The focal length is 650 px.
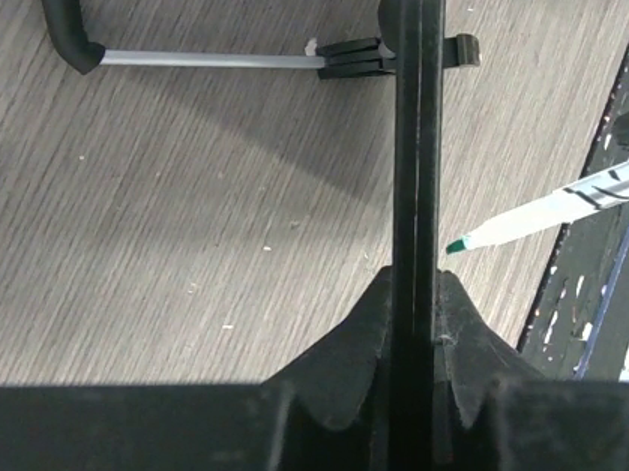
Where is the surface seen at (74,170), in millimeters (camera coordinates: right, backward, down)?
(-79, -233, -22)

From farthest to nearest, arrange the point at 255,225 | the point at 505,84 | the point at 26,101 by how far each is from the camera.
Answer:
the point at 505,84 → the point at 255,225 → the point at 26,101

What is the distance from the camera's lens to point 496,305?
1.150ft

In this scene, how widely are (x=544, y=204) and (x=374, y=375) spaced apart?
106mm

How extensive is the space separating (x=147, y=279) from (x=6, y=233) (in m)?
0.049

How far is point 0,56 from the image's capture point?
0.711 ft

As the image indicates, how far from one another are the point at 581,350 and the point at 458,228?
142mm

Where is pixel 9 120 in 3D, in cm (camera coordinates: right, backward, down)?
(-9.5, -22.1, -3.7)

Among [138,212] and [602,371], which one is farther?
[602,371]

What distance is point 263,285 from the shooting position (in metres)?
0.276

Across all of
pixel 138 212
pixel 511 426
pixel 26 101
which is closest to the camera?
pixel 511 426

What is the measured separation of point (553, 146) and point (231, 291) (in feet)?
0.664

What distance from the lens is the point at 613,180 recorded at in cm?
16.3

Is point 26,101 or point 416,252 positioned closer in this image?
point 416,252

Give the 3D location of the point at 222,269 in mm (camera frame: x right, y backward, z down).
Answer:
(-34, -266, 13)

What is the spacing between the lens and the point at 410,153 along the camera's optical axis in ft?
0.263

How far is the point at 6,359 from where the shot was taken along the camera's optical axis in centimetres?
23.3

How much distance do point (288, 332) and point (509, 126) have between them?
0.521 feet

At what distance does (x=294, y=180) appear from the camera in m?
0.275

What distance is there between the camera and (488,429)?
0.033m

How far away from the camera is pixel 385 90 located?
0.290 metres

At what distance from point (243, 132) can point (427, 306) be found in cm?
18.3

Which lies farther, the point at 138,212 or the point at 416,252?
the point at 138,212
